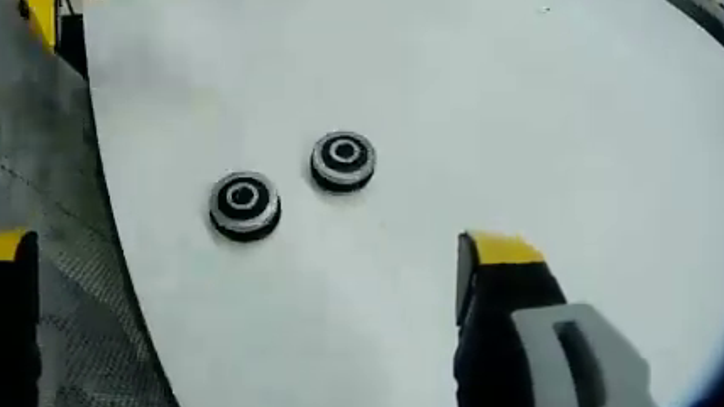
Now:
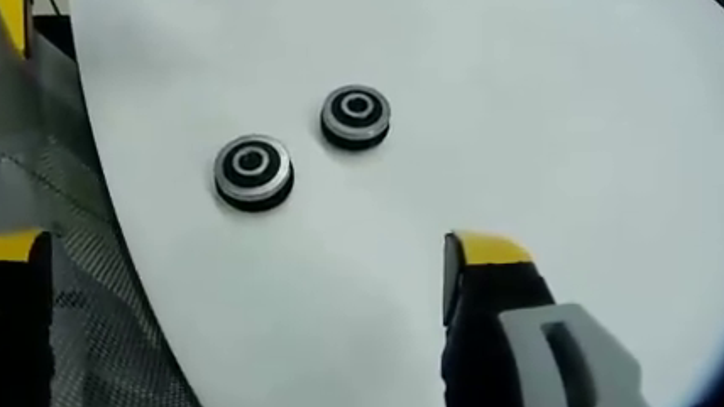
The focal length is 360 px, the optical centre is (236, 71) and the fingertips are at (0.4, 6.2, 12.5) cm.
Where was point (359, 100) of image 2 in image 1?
[347, 146]
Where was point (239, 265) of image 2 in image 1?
[225, 294]
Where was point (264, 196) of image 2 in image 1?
[253, 228]
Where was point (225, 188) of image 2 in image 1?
[218, 218]
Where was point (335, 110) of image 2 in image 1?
[324, 154]
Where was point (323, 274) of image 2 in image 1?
[304, 307]
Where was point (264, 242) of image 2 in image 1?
[252, 271]
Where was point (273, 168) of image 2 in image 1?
[262, 203]
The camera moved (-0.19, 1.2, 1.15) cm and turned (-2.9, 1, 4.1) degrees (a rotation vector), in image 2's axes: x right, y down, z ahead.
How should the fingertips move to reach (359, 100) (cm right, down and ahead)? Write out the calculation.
In image 1: (347, 146)
Lens distortion: too large to triangulate
Depth by eye ≈ 21.1 cm
Right of the camera ≈ 7.5 cm
Down from the camera ≈ 1.8 cm
From the fingertips = (right, down, depth) - fingertips = (7.5, 1.8, 21.1) - (0.4, 6.2, 12.5) = (7.1, -4.4, 8.6) cm
Between the fingers? no
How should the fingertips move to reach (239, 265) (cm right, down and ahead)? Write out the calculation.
In image 1: (225, 294)
Lens distortion: too large to triangulate
Depth by eye ≈ 16.2 cm
Right of the camera ≈ 0.1 cm
Down from the camera ≈ 9.8 cm
From the fingertips = (right, down, depth) - fingertips = (0.1, 9.8, 16.2) - (0.4, 6.2, 12.5) = (-0.3, 3.6, 3.7) cm
Between the fingers? no
